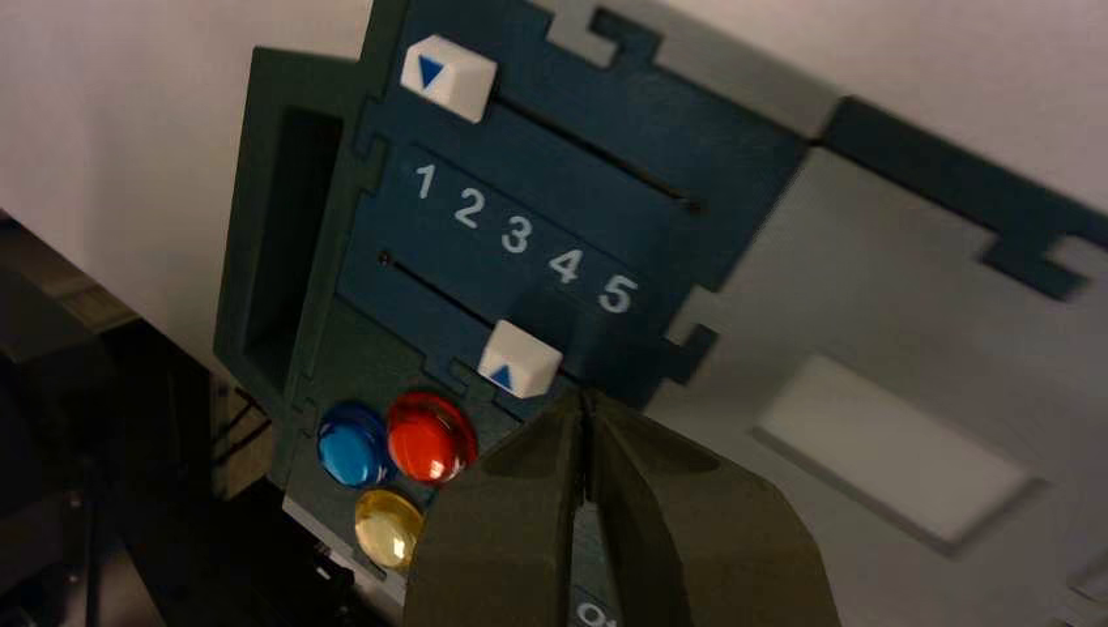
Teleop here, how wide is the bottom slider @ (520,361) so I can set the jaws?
2.0 cm.
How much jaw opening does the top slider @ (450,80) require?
2.0 cm.
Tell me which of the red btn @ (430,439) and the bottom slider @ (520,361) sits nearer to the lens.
The bottom slider.
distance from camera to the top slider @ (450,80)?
12.3 cm.
